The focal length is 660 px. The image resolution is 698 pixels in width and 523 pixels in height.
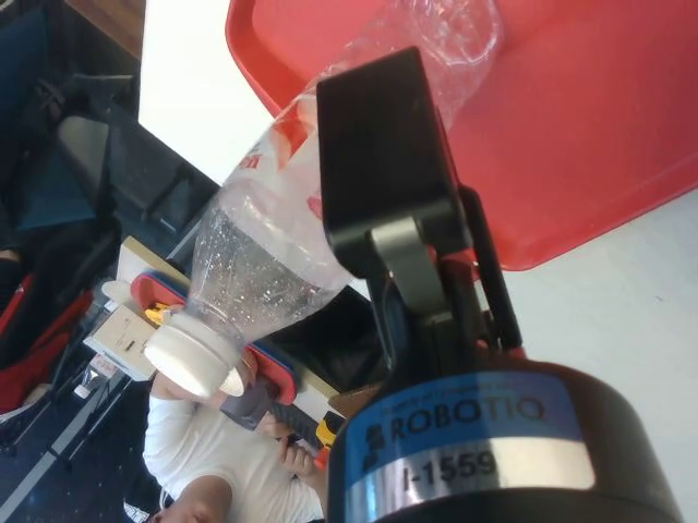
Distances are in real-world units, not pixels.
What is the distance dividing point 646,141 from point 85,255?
2544 mm

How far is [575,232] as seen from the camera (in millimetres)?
410

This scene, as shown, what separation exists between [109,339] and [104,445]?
2768mm

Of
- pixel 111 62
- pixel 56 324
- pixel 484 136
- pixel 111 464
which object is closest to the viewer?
pixel 484 136

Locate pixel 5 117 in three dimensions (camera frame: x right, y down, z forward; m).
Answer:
(-1.037, -0.471, 2.011)

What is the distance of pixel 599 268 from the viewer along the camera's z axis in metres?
0.438

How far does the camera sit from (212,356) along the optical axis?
0.245 m

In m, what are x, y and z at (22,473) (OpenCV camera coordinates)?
(-1.804, 1.098, 3.671)

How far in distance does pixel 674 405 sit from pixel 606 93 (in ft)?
0.974

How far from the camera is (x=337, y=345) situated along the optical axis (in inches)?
65.71

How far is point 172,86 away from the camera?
56.1 centimetres

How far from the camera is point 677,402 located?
51.2 cm

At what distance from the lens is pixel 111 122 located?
4.781 feet

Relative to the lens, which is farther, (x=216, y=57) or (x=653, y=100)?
(x=216, y=57)

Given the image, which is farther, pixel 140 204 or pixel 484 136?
pixel 140 204

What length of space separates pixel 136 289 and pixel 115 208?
1092 millimetres

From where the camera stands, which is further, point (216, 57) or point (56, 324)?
point (56, 324)

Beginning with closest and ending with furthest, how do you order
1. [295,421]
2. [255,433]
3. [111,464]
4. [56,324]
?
[295,421]
[255,433]
[56,324]
[111,464]

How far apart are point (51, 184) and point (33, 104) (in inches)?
16.71

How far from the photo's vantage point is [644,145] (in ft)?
1.113

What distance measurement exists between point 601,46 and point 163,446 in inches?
66.16

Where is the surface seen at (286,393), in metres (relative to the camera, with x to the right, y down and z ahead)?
(-0.131, 0.243, 1.339)

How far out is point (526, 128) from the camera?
1.226ft
